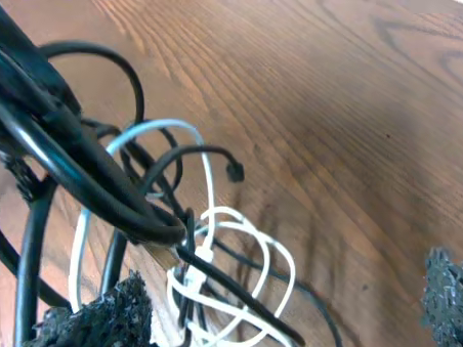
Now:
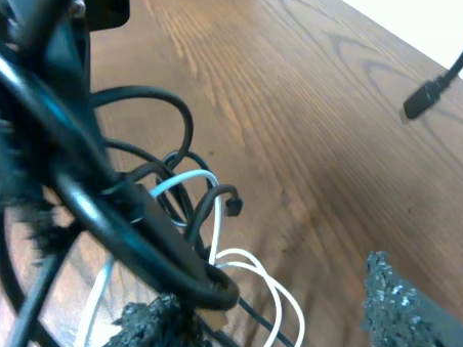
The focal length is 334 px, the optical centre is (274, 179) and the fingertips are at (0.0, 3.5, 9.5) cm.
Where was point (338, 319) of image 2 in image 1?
[329, 257]
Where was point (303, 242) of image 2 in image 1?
[285, 191]
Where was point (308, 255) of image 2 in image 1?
[293, 204]
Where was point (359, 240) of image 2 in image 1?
[341, 176]
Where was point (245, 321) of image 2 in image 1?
[235, 270]
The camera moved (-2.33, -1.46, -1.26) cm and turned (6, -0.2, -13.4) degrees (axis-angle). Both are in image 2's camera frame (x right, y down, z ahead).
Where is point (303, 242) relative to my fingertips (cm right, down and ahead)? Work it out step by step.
In image 1: (285, 191)
Lens distortion: small
Without the rotation = (285, 191) rotated by (-6, 0.2, 13.4) degrees = (279, 228)
Parallax in x = 279 - 303 = -24 px
Pixels from centre = 279 - 274 = 5 px
Depth = (focal length · move right - pixels from centre · move ahead) / parallax = (334 · (-2.33) - 5 · (-1.26)) / (-24) = (-778.22 - (-6.3)) / (-24) = -771.92 / (-24) = 32.2 cm
Right of the camera = (x - centre x) · depth / focal length = (303 - 274) · 32.2 / 334 = 2.8 cm
Down from the camera = (y - centre y) · depth / focal length = (242 - 179) · 32.2 / 334 = 6.1 cm
Offset = (right, down, depth) - fingertips = (2.8, 6.1, 32.2) - (0.0, 3.5, 9.5) = (2.8, 2.6, 22.7) cm
If I closed now, would that point be between the fingertips? no
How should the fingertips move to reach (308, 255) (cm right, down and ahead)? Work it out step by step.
In image 1: (293, 204)
Lens distortion: small
Without the rotation = (293, 204) rotated by (-6, 0.2, 13.4) degrees = (284, 243)
Parallax in x = 284 - 308 = -24 px
Pixels from centre = 284 - 274 = 10 px
Depth = (focal length · move right - pixels from centre · move ahead) / parallax = (334 · (-2.33) - 10 · (-1.26)) / (-24) = (-778.22 - (-12.6)) / (-24) = -765.62 / (-24) = 31.9 cm
Right of the camera = (x - centre x) · depth / focal length = (308 - 274) · 31.9 / 334 = 3.2 cm
Down from the camera = (y - centre y) · depth / focal length = (255 - 179) · 31.9 / 334 = 7.3 cm
Offset = (right, down, depth) - fingertips = (3.2, 7.3, 31.9) - (0.0, 3.5, 9.5) = (3.2, 3.8, 22.4) cm
If I closed now, would that point be between the fingertips? no
